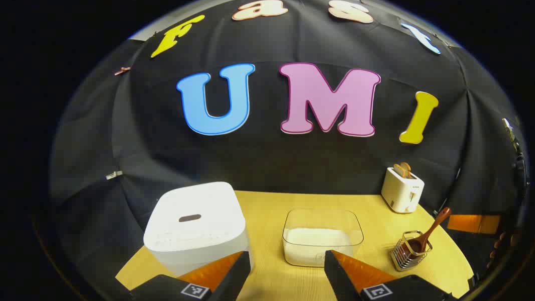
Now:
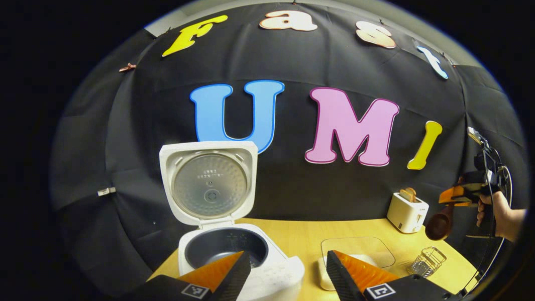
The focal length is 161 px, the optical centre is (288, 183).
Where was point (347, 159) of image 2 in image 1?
[325, 128]
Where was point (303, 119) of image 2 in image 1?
[278, 95]
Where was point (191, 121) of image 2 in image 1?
[179, 107]
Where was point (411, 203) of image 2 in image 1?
[404, 179]
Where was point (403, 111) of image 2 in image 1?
[386, 80]
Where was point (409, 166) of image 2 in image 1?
[402, 138]
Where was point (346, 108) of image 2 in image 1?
[318, 79]
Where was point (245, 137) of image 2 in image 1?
[225, 115]
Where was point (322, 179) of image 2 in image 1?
[305, 150]
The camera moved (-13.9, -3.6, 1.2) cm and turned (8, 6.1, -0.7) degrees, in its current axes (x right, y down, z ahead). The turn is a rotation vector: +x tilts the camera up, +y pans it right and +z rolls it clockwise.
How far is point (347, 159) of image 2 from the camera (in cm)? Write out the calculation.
Match in image 1: (325, 128)
Lens distortion: too large to triangulate
Depth by eye ≈ 55.3 cm
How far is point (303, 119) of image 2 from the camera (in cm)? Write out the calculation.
Match in image 1: (278, 95)
Lens distortion: too large to triangulate
Depth by eye ≈ 48.6 cm
